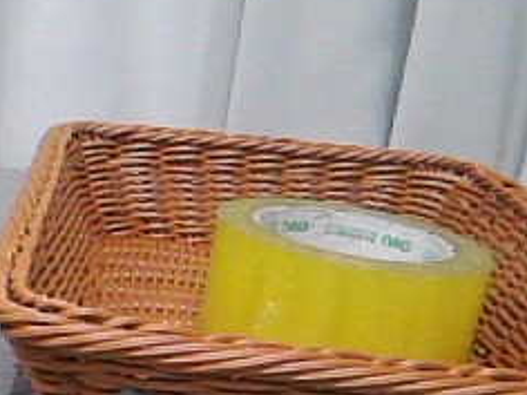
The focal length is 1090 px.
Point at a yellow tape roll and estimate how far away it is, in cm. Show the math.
Location: (309, 273)
Opposite edges: (214, 258), (483, 298)
Size in the image = sqrt((483 - 214)**2 + (298 - 258)**2) = 272 px
Real size ~ 10.3 cm
Depth = focal length * real size / size in the image = 1090 * 10.3 / 272 = 41.3 cm
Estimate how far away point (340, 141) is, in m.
0.777
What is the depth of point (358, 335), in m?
0.402
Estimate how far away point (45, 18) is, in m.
0.760
